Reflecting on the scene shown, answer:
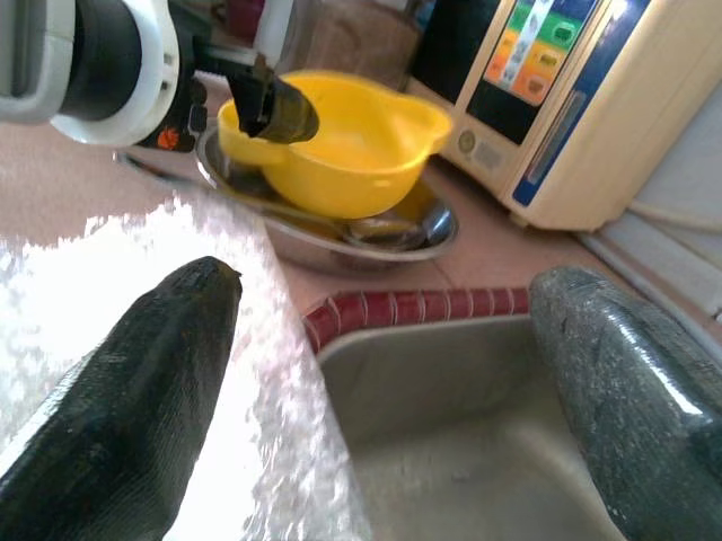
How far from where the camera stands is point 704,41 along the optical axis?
1.029 feet

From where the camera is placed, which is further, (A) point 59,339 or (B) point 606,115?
(B) point 606,115

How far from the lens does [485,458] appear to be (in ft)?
1.238

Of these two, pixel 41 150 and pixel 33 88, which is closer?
pixel 33 88

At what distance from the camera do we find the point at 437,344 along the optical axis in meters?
0.278

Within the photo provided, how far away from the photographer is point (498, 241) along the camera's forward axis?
0.363 m

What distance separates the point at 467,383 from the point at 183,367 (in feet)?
0.960

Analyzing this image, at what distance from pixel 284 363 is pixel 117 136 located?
0.112 meters

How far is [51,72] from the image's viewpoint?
0.135 metres

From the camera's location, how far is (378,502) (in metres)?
0.318

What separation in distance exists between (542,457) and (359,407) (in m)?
0.207

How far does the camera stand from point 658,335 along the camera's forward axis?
2.59 inches

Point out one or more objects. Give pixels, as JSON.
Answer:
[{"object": "bowl", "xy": [340, 148]}]

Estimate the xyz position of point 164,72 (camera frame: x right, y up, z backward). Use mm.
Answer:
(-71, 68, -159)

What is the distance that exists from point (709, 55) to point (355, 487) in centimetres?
39.6

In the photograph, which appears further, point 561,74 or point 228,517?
point 561,74

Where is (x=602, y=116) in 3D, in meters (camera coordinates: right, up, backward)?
(0.170, 0.103, -0.316)

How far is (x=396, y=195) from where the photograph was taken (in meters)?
0.258
